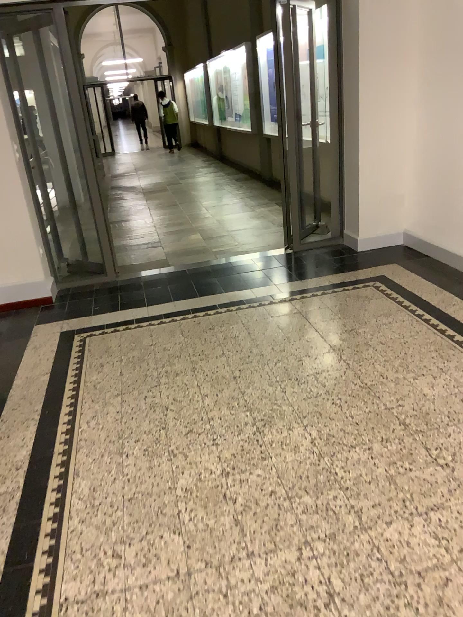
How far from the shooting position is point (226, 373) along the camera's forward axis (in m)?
2.81

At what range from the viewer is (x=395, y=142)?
14.1 feet

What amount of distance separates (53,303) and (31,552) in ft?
8.59

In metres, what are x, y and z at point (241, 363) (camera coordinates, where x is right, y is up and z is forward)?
(0.06, -0.35, 2.89)

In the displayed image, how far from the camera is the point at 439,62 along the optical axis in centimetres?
371

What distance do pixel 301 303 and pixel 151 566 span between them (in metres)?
2.25

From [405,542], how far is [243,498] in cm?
57

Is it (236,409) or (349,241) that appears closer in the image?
(236,409)

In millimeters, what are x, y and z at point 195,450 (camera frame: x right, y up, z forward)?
(-150, -636, 2188)

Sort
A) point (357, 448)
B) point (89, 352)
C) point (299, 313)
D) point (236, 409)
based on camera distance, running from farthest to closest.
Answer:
1. point (299, 313)
2. point (89, 352)
3. point (236, 409)
4. point (357, 448)

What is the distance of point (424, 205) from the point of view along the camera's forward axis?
4.23m

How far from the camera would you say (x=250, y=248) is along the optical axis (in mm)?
4980

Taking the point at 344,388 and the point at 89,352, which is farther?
the point at 89,352

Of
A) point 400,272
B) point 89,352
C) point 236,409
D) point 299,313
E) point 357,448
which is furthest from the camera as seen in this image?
point 400,272

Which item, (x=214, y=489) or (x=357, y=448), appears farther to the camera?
(x=357, y=448)

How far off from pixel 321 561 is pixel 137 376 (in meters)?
1.56

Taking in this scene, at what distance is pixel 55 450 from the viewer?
2293 millimetres

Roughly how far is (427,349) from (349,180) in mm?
2090

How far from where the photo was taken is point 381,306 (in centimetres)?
344

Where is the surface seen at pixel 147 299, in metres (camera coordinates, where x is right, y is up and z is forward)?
(-0.66, 0.02, 4.04)

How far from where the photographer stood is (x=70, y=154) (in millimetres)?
4164

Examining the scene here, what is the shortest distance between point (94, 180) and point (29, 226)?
635 mm

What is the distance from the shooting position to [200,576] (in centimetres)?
161
